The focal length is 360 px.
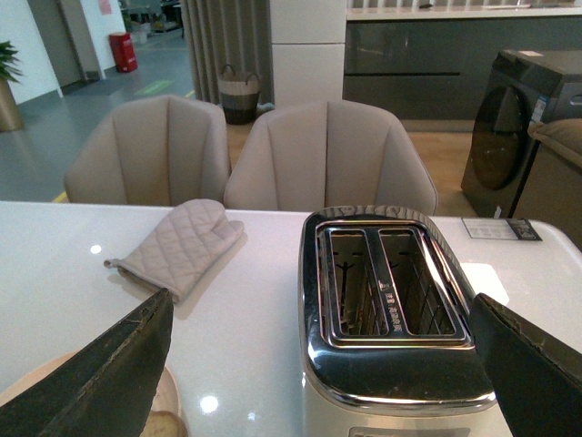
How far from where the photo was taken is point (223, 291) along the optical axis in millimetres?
597

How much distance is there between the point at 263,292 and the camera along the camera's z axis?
595mm

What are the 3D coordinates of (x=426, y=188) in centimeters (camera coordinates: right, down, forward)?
(31.1, -7.9, 83.2)

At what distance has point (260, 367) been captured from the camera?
476mm

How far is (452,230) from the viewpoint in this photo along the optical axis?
737 mm

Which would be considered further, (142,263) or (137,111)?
(137,111)

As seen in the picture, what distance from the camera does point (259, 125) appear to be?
89.5 centimetres

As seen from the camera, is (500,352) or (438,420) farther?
(438,420)

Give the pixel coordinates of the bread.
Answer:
[165,426]

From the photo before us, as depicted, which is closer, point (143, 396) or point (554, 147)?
point (143, 396)

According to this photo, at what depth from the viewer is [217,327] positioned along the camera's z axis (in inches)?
21.04

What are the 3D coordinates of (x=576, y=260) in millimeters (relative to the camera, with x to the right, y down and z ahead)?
(522, 70, 654)

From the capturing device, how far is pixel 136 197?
1.04 meters

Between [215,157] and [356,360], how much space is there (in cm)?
74.5

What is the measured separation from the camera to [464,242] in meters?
0.70

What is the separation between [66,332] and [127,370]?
21.74 inches

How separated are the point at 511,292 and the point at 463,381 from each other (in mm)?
417

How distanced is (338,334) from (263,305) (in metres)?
0.30
